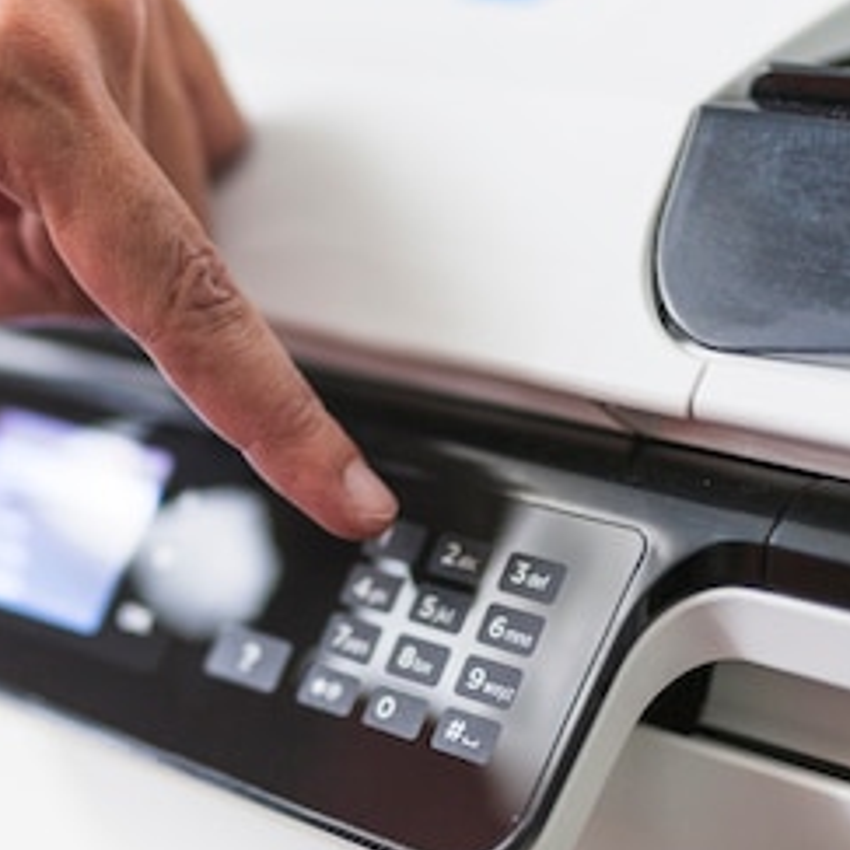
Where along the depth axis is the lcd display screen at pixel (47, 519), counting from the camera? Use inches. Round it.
22 inches
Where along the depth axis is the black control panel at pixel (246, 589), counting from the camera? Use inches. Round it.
21 inches
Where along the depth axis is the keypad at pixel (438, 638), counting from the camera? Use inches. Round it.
20 inches
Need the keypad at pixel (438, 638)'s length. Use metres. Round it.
0.06 metres
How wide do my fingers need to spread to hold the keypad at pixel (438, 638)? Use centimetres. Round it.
4 centimetres
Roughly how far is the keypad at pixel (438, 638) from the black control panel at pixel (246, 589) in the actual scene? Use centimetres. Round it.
4 centimetres
